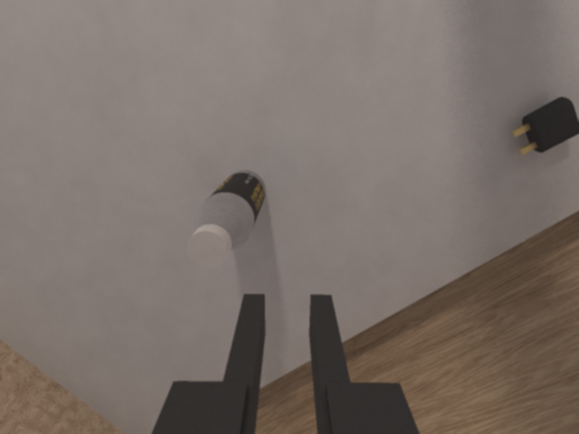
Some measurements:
the plug @ (549, 126) depth from viewpoint (cm) = 31.3
the surface at (432, 289) camera distance (cm) = 41.2
the surface at (8, 305) range from camera (cm) = 45.3
depth of the surface at (31, 140) (cm) = 36.5
